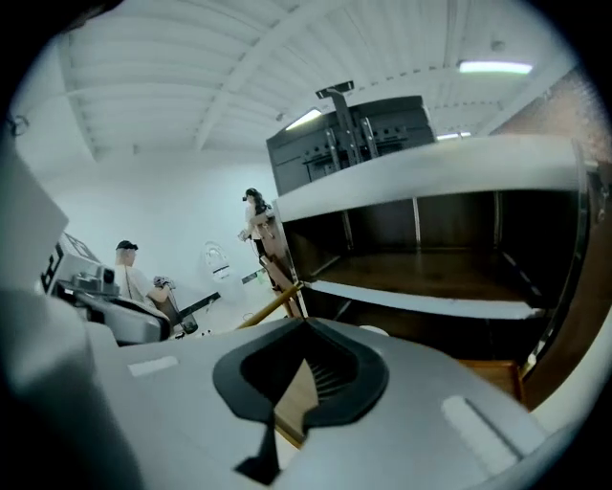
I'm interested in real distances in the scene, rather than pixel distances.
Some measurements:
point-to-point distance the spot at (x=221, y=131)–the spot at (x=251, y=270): 2.79 metres
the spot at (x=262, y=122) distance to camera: 2.16 metres
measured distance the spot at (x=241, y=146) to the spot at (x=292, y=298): 3.48 metres
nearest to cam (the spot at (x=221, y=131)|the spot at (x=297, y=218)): the spot at (x=297, y=218)
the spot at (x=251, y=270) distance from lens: 2.92 metres
